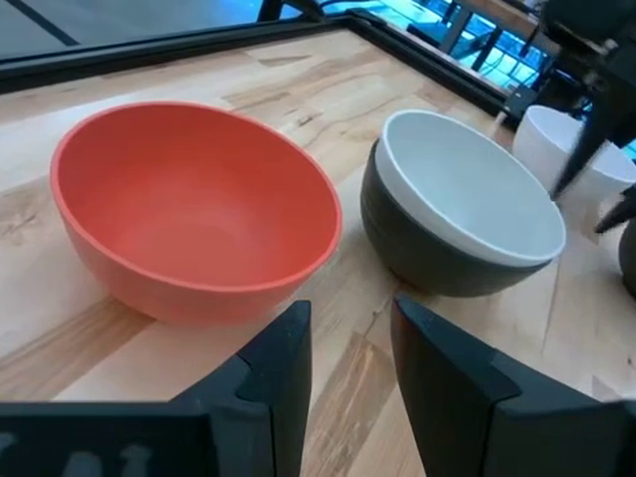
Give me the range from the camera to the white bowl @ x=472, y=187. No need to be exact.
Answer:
~37cm
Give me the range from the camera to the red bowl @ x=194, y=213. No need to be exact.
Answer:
~29cm
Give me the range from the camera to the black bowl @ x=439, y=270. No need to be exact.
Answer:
~28cm
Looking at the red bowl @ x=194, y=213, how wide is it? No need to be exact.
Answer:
~14cm
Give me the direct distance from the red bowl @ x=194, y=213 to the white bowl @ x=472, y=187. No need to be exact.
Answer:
~23cm
